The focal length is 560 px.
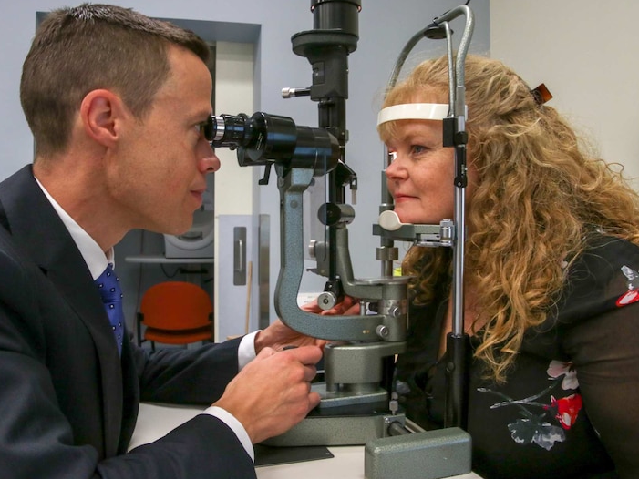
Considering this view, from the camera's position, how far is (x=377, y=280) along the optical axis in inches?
44.5

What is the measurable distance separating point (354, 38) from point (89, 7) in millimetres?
533

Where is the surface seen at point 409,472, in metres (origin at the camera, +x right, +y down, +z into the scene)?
(0.14, 0.37, 0.91)

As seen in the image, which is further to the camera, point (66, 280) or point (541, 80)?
point (541, 80)

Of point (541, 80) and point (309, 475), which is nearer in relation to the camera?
point (309, 475)

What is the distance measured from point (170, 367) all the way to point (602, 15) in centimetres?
217

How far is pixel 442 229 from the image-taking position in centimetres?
105

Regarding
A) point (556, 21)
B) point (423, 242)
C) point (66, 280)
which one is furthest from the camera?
point (556, 21)

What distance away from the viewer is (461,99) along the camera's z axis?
1.04 m

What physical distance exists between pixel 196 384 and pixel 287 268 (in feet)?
1.39

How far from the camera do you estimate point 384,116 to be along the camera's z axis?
3.93 feet

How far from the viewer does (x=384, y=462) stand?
0.89 meters

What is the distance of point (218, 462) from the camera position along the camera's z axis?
796 millimetres

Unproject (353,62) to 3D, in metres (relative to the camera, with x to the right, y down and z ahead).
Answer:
(0.18, -0.92, 2.93)

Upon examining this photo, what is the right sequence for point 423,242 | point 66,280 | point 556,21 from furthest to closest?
point 556,21 > point 423,242 > point 66,280

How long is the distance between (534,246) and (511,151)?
207mm

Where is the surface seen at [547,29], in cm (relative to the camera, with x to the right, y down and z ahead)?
(107, -99, 265)

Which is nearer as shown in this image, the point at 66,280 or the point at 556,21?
the point at 66,280

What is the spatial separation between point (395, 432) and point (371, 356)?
145mm

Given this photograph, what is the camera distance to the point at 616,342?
3.06 ft

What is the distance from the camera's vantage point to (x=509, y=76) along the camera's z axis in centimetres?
123

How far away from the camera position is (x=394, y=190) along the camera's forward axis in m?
1.25

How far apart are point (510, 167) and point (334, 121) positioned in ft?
1.26
